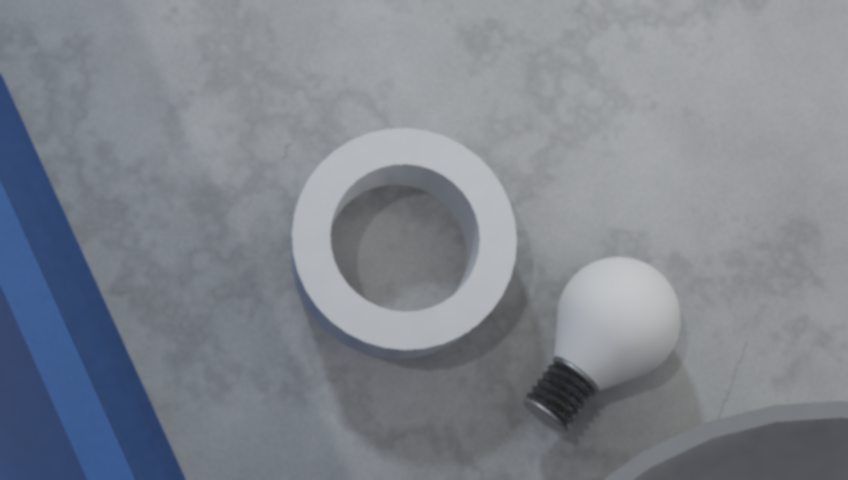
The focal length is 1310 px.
The photo places the bulb at (605, 336) at a depth of 27.4 centimetres.
The surface at (34, 406) appears at a camera distance of 27.8 centimetres.
In camera coordinates, the surface at (51, 427) has a depth of 27.7 centimetres.
The distance of the bulb at (605, 336) from the surface at (385, 218) is about 5.8 centimetres.
The surface at (72, 454) has a depth from the camera of 27.7 centimetres.
Relative to the camera, the surface at (255, 344) sits at a depth of 28.9 centimetres.
The surface at (41, 477) sits 27.5 centimetres from the camera.
